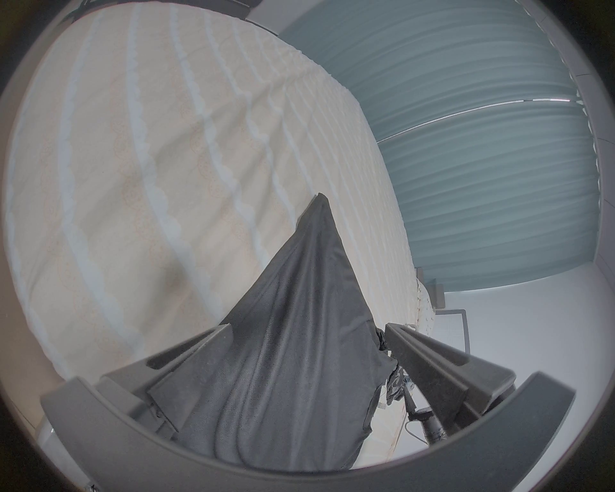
Report the point-to-point distance between the surface at (x=407, y=145) and the surface at (x=332, y=249). Roughly is fine.
The vector from the surface at (x=407, y=145) to the surface at (x=332, y=249) has a length of 1424 mm.
If you stretched a string from the surface at (x=327, y=202) straight to the surface at (x=344, y=326), how long would it be? Roughly is fine.
The straight-line distance between the surface at (x=327, y=202) and the surface at (x=344, y=326) is 230 mm.
Can you tell how far the surface at (x=407, y=145) is from the camera? Roughly is fine.
From where the picture was taken, the surface at (x=407, y=145) is about 1118 mm away.
If I'm looking through this camera, how far away is the surface at (x=344, y=326)? Roughly is fine.
The surface at (x=344, y=326) has a depth from the camera of 292 mm.
What is the depth separation between the surface at (x=332, y=249) and the surface at (x=438, y=183), the farther of the two? Roughly is fine.
Relative to the surface at (x=332, y=249), the surface at (x=438, y=183) is further back by 846 mm.
